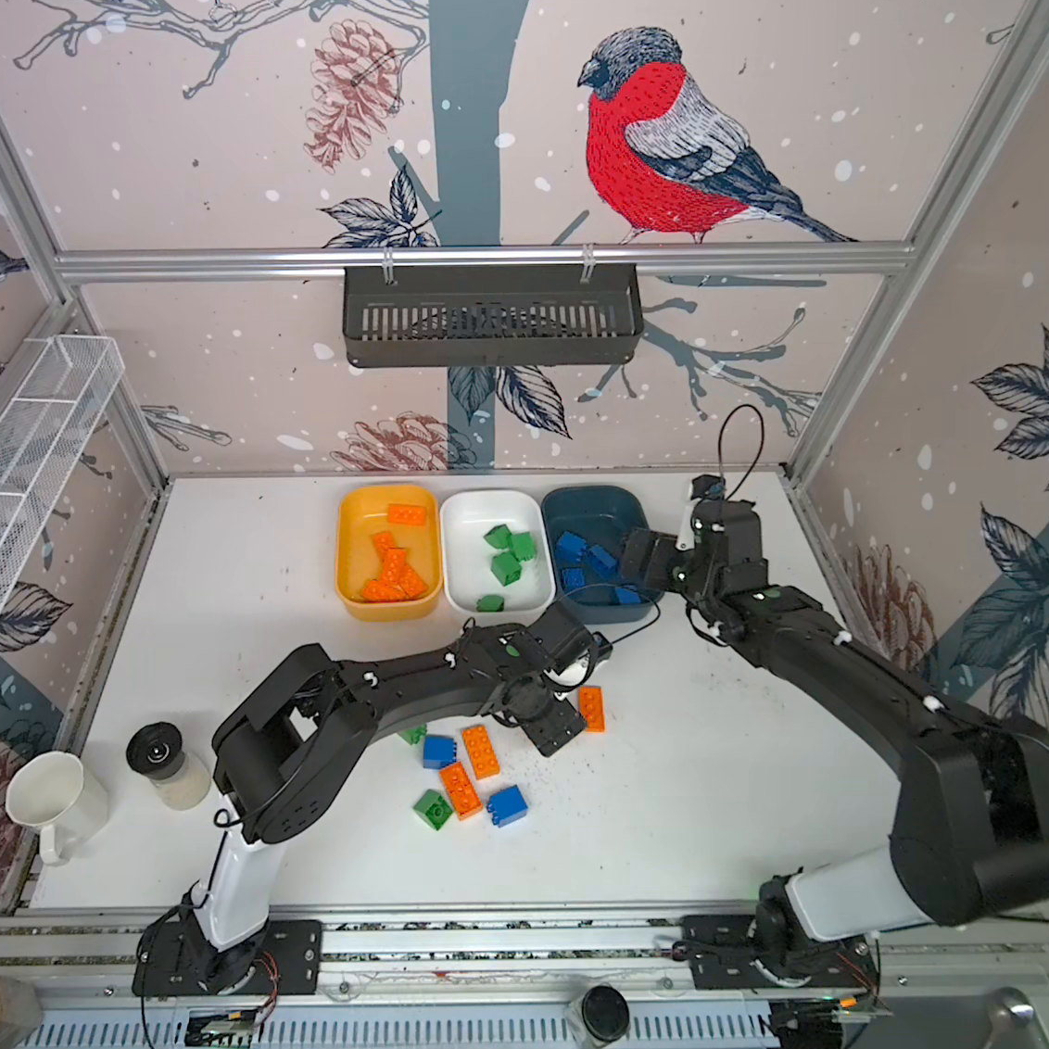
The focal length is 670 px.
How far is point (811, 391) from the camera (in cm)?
114.9
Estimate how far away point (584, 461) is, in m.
1.264
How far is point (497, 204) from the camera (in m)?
0.926
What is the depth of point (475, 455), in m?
1.251
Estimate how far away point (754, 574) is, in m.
0.692
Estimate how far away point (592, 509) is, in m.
1.125
